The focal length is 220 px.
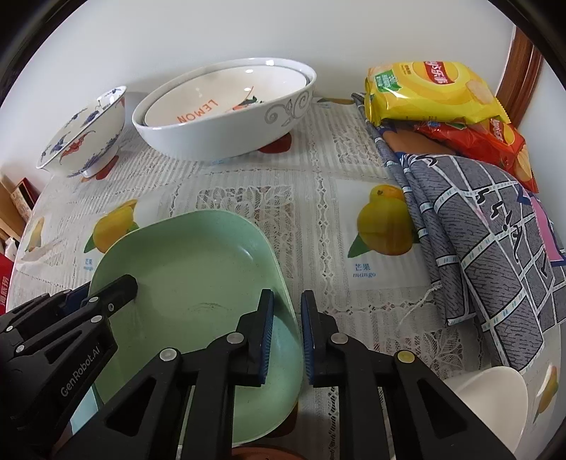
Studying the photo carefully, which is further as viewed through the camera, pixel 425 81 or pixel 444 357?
pixel 425 81

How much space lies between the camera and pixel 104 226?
159 millimetres

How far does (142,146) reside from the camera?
23.2 centimetres

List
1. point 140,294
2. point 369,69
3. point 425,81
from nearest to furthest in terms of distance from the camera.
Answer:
point 140,294 → point 425,81 → point 369,69

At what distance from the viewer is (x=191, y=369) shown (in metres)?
0.061

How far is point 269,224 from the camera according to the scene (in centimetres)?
16.2

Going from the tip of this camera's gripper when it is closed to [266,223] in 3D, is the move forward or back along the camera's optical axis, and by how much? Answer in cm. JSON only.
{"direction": "forward", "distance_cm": 3.3}

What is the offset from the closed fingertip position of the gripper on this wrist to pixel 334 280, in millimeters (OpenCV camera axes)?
(30, -11, 13)

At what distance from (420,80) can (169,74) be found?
0.352 meters

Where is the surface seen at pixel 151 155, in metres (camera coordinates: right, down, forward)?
(-0.169, -0.107, 0.218)

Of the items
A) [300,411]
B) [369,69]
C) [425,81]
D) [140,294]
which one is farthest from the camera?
[369,69]

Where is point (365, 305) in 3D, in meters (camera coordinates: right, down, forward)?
(0.051, 0.042, 0.133)

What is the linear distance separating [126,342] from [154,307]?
1.52 inches

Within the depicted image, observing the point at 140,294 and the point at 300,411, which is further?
the point at 140,294

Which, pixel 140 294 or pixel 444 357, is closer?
pixel 444 357

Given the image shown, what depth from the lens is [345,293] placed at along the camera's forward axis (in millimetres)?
138

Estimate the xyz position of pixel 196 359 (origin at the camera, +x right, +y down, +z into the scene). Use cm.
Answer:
(-3.3, 4.3, 6.6)

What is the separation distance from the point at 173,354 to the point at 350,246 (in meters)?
0.131

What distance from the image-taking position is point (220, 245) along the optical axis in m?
0.151

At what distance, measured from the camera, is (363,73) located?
251 millimetres

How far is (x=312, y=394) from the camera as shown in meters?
0.107

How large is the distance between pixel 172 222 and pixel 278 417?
0.468ft

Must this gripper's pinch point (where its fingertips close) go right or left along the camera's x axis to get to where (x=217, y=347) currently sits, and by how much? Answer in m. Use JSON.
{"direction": "left", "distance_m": 0.027}

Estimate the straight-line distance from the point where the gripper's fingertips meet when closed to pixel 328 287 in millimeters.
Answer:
28

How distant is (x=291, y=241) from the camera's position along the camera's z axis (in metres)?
0.156

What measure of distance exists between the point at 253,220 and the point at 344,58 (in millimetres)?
290

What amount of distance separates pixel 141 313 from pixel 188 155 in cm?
13.5
